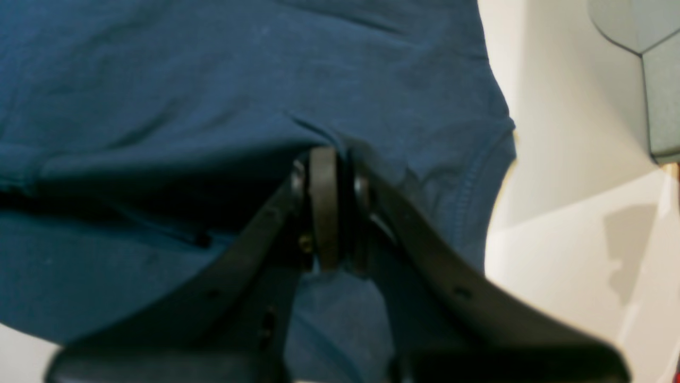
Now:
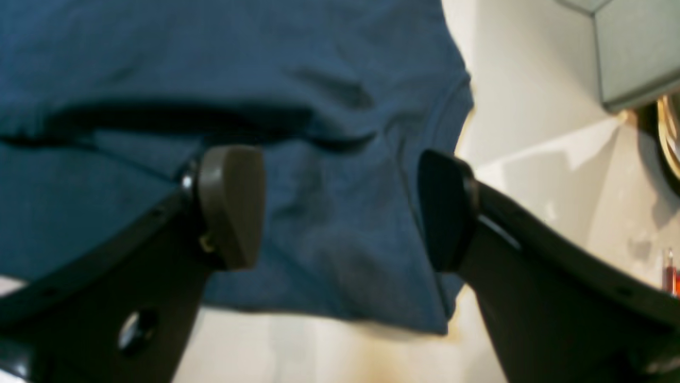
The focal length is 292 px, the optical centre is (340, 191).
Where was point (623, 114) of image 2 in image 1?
[669, 166]
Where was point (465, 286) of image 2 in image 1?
hidden
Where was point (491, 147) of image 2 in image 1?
[533, 204]
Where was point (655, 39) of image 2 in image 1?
out of view
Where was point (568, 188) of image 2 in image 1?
[613, 248]
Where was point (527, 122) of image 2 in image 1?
[571, 175]
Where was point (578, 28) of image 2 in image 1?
[627, 70]
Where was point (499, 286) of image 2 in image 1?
on the gripper
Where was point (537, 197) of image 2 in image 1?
[580, 258]
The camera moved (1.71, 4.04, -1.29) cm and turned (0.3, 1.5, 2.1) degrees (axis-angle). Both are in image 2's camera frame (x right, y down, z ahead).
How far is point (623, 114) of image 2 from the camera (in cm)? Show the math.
Same point in image 1: (669, 166)
Lens distortion: too large to triangulate
Depth ≈ 26.9 cm
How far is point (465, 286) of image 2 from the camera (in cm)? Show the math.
Same point in image 1: hidden, so can't triangulate
Depth ≈ 20.7 cm
